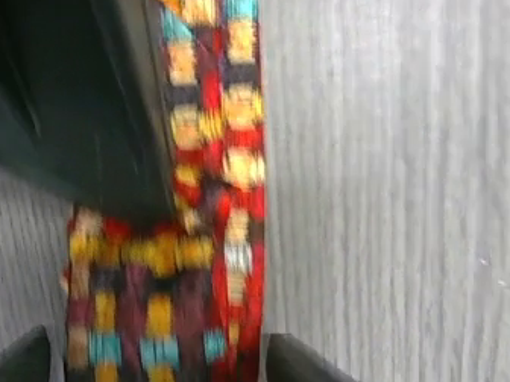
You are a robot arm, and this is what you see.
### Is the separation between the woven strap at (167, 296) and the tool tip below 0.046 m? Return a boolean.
true

